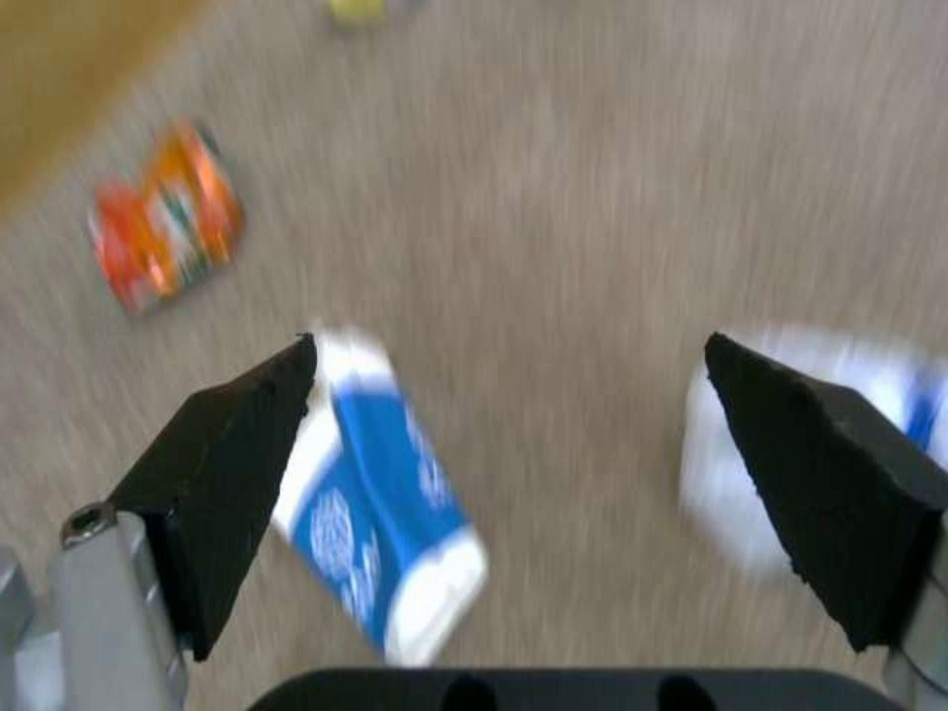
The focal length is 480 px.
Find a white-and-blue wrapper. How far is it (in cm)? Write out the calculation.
Position in the image: (370, 512)
Endpoints: (290, 540), (440, 465)
Size in the image = √((440 − 290)² + (540 − 465)²) = 168 px
Real size ≈ 7.7 cm
Distance = focal length × real size / size in the image = 480 × 7.7 / 168 = 22.0 cm
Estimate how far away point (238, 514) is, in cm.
8.5
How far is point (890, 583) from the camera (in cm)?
7.3
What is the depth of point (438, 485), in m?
0.223
